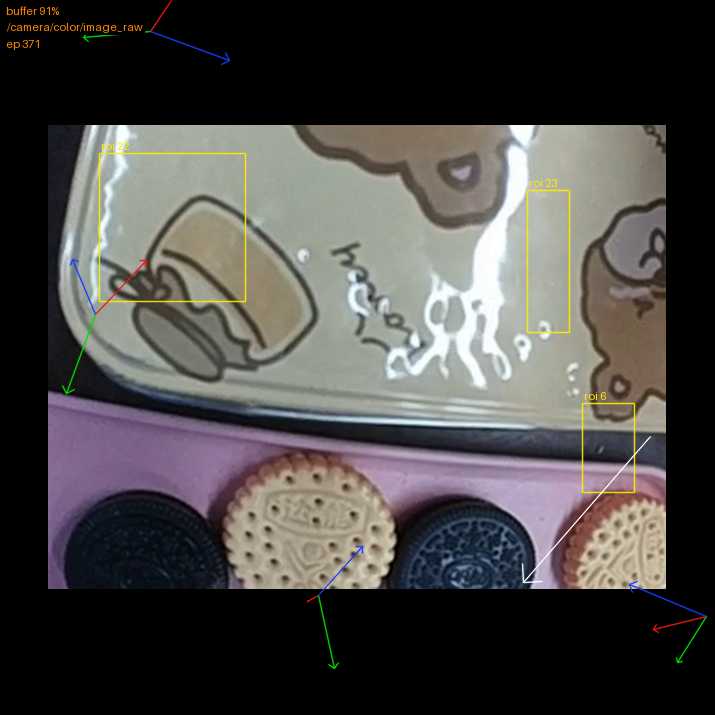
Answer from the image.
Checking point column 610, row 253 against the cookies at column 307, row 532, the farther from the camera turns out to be the cookies at column 307, row 532.
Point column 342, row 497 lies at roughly 6 inches from the camera.
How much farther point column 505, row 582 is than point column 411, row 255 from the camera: 2 inches.
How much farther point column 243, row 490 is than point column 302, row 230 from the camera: 2 inches.
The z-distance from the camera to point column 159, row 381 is 4 inches.
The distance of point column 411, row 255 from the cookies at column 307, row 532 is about 3 inches.
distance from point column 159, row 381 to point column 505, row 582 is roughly 5 inches
